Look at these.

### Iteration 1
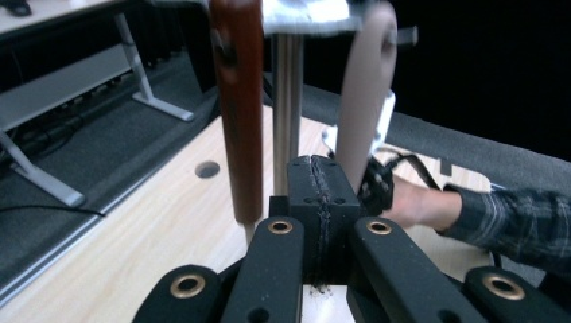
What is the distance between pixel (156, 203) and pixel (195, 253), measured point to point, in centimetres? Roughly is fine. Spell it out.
Thirteen centimetres
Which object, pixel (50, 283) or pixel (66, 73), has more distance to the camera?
Pixel (66, 73)
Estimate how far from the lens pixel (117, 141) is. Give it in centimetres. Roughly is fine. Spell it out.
One hundred sixty-six centimetres
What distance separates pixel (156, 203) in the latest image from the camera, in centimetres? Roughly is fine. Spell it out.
Fifty-three centimetres

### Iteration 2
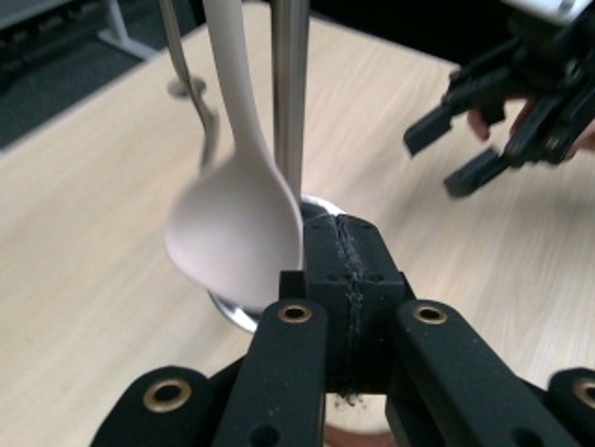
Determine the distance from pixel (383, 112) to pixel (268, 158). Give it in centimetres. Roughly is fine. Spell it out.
Thirty-four centimetres
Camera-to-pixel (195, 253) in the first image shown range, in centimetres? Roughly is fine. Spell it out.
Forty-seven centimetres
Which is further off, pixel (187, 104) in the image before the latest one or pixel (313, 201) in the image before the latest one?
Pixel (187, 104) in the image before the latest one
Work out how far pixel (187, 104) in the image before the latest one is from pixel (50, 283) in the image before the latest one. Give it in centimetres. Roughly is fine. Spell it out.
One hundred sixty-three centimetres
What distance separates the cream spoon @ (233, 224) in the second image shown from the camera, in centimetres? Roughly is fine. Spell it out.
Twenty-three centimetres
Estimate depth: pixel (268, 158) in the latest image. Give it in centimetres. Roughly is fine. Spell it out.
Twenty centimetres
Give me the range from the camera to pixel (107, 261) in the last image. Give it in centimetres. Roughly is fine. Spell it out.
Thirty-six centimetres
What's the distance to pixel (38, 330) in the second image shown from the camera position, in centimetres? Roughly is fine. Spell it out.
Thirty-two centimetres
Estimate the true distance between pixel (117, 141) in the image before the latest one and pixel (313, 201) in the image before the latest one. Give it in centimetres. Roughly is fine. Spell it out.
One hundred eighty-five centimetres
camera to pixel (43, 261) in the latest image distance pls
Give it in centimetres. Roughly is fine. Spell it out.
Thirty-six centimetres
